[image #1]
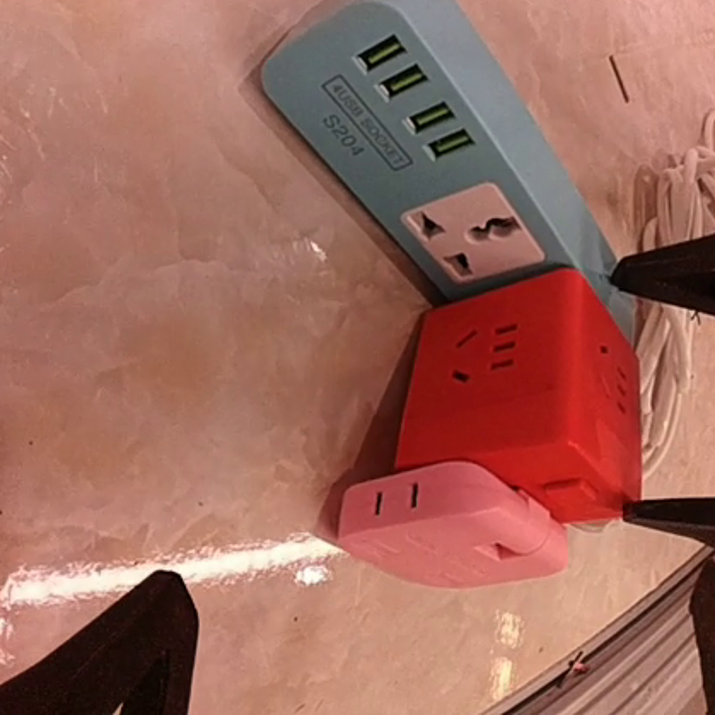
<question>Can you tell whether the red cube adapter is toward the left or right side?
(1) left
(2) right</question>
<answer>2</answer>
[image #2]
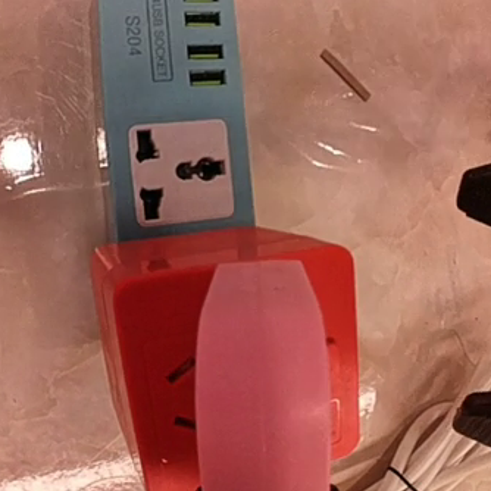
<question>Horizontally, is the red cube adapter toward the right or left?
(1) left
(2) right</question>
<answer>1</answer>
